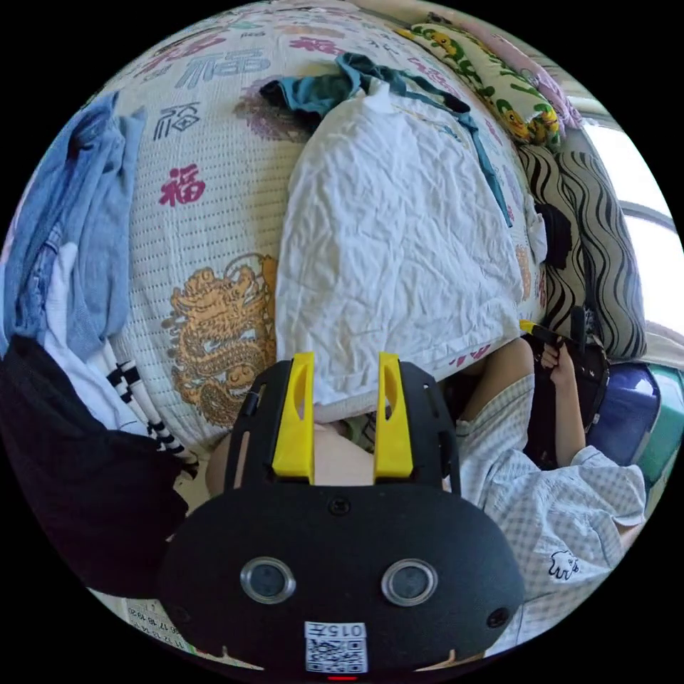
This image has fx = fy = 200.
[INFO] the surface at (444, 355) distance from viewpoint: 308 mm
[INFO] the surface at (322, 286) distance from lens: 207 mm
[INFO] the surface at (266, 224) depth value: 173 mm
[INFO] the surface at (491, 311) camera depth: 368 mm
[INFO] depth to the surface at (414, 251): 247 mm
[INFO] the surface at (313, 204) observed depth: 186 mm
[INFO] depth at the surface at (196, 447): 176 mm
